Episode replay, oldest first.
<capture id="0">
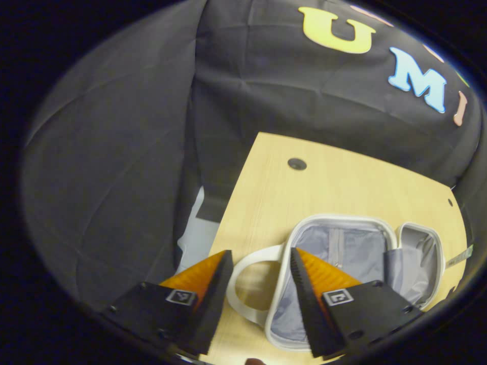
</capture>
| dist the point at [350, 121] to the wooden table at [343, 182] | 447 mm. |
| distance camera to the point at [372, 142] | 650 mm. |
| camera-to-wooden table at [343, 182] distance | 463 mm. |
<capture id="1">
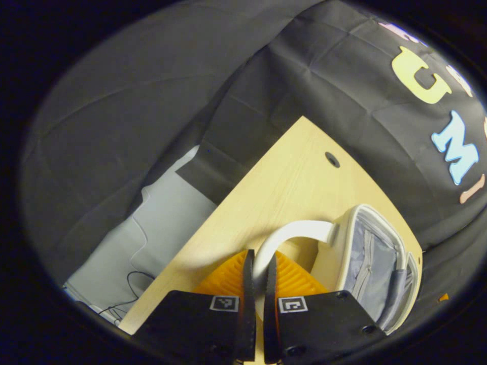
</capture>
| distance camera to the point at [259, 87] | 780 mm. |
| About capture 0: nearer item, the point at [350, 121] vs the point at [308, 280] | The point at [308, 280]. |
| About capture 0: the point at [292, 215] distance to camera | 388 mm. |
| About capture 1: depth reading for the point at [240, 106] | 901 mm. |
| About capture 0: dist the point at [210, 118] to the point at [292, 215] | 837 mm. |
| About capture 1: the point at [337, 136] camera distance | 713 mm. |
